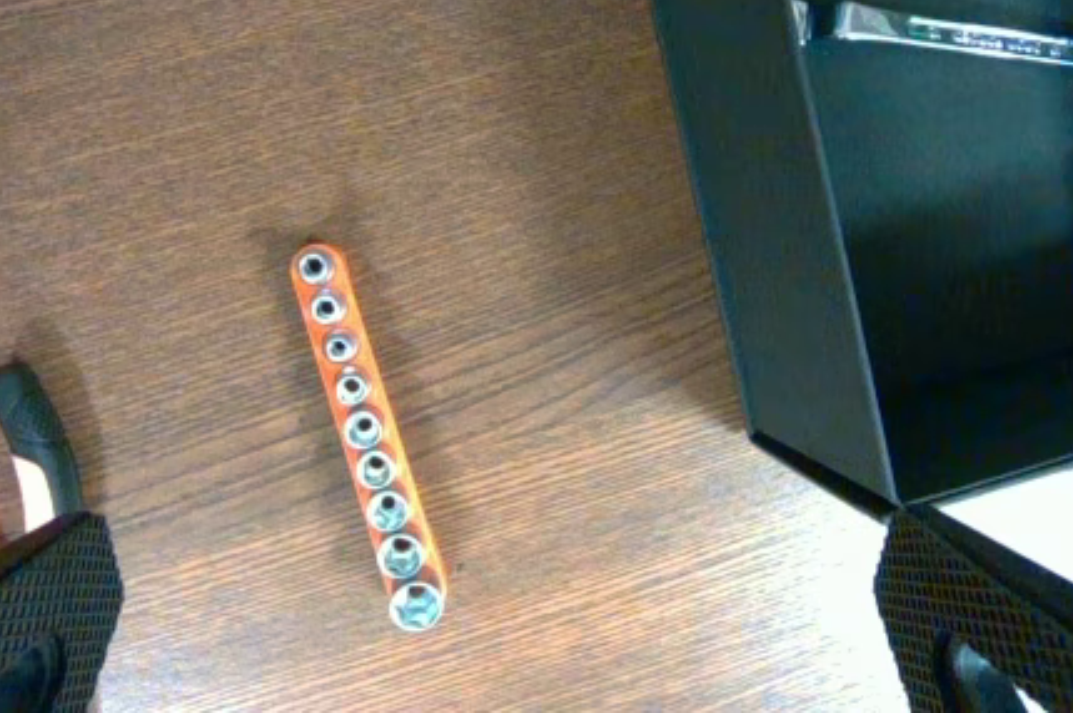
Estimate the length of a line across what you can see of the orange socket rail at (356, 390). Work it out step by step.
Physical size ~ 11.9 cm
Edge pixels: (314, 246), (427, 626)
Size in pixels = sqrt((427 - 314)**2 + (626 - 246)**2) = 396 px
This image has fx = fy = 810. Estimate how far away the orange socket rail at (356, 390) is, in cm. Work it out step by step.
Depth = focal length * physical size / size in pixels = 810 * 11.9 / 396 = 24.3 cm
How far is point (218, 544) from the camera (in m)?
0.258
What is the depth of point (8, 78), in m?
0.249
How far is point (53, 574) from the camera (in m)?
0.082
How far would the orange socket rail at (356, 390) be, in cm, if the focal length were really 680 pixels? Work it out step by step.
Depth = focal length * physical size / size in pixels = 680 * 11.9 / 396 = 20.4 cm
